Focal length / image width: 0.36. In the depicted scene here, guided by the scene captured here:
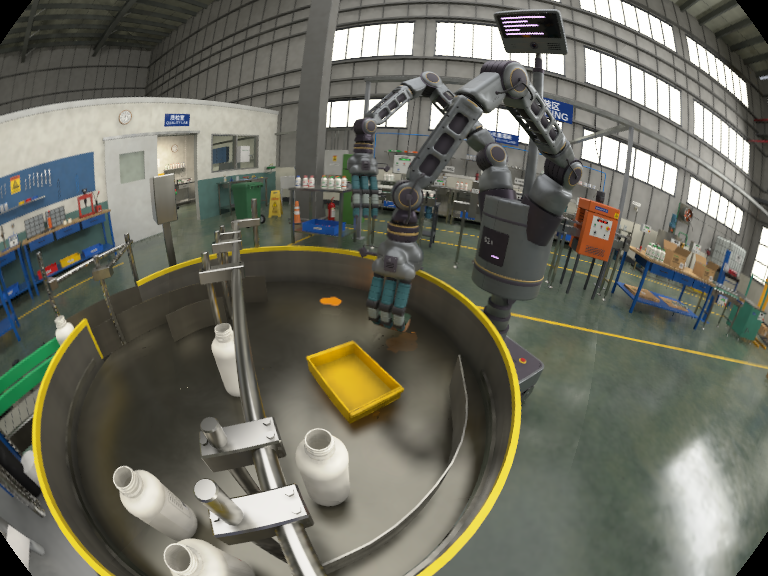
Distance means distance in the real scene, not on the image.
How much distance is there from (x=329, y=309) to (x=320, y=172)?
5.09 metres

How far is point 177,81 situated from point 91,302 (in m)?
12.88

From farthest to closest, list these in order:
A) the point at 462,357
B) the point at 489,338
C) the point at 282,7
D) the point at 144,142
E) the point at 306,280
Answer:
the point at 282,7
the point at 144,142
the point at 306,280
the point at 462,357
the point at 489,338

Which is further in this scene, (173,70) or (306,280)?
(173,70)

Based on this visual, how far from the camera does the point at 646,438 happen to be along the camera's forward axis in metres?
1.01

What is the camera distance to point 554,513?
0.78 meters

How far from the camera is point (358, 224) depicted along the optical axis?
436.8 cm

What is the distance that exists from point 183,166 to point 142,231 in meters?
5.61

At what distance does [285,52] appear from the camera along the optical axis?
6102 millimetres

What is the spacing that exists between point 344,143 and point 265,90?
12.528 ft

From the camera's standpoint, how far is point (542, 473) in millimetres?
992

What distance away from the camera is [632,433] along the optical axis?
1.08 meters

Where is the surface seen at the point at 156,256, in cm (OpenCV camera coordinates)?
(-359.2, -49.7, 326.2)

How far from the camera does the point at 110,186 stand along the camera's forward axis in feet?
9.96

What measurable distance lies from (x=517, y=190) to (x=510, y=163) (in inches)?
27.72

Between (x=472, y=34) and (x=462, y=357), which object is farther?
(x=472, y=34)

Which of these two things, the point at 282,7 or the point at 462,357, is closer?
the point at 462,357

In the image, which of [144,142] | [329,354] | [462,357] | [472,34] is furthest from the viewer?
[472,34]

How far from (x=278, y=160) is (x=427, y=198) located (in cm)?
662.1

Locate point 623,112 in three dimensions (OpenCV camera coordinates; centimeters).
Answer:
(619.7, -454.1, 407.0)

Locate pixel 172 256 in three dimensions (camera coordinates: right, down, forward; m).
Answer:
(-1.299, -0.193, 1.326)

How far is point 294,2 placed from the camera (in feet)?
16.97

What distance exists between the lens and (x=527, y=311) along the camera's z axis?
256.0 cm
